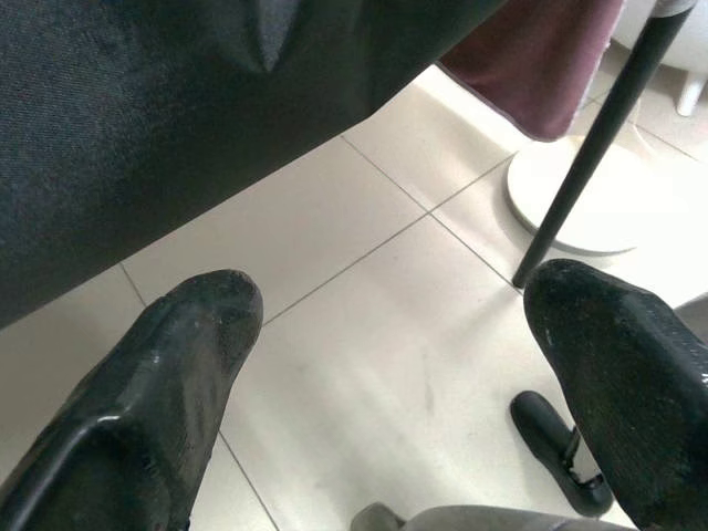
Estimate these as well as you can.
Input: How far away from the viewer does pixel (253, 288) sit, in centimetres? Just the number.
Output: 10.0
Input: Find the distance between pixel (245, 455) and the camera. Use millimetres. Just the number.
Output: 687
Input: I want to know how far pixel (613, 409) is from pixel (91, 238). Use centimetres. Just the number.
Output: 14.9
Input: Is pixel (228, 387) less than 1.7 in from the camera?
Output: no
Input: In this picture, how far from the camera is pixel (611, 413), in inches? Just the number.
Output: 2.8
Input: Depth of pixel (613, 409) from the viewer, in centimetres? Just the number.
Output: 7.0
